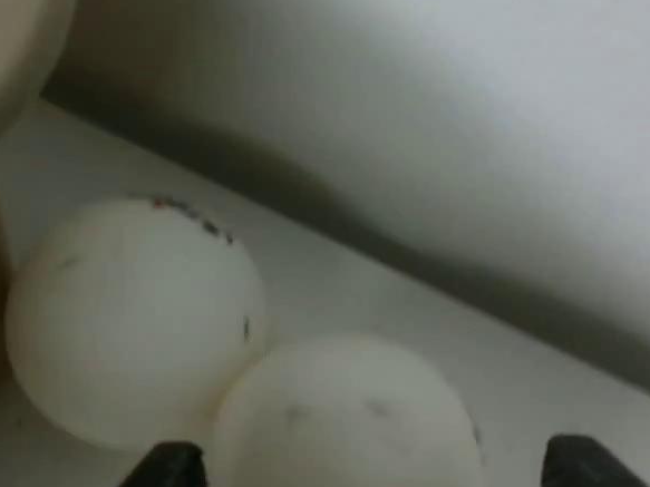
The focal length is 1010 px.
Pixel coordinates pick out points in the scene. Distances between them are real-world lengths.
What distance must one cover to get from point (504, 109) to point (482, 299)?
4.9 cm

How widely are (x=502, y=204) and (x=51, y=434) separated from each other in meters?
0.086

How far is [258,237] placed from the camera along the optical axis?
18.9 cm

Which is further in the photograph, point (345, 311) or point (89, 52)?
point (89, 52)

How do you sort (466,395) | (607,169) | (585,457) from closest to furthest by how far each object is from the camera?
(585,457) < (607,169) < (466,395)

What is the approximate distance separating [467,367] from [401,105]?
4.6 cm

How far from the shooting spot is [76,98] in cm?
21.4

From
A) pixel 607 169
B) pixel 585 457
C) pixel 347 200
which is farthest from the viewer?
pixel 347 200

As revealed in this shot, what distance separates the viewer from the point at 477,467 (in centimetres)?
16.1

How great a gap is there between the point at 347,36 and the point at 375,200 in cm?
4.5

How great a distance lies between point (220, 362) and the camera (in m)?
0.167

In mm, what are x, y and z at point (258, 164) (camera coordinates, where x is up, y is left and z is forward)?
(16, 13, 199)

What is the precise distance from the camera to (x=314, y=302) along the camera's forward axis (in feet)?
0.596

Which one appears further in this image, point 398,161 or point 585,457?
point 398,161

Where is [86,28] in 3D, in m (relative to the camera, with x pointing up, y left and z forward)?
(0.042, 0.046, 0.198)

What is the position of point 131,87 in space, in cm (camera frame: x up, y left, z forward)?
(3.1, 3.9, 20.5)

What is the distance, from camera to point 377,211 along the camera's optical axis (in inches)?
7.57

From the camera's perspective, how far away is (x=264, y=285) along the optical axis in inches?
7.18

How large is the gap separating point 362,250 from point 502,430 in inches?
1.83

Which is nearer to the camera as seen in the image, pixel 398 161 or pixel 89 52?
pixel 398 161

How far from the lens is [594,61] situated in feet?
0.416

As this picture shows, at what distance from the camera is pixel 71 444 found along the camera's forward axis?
172 mm
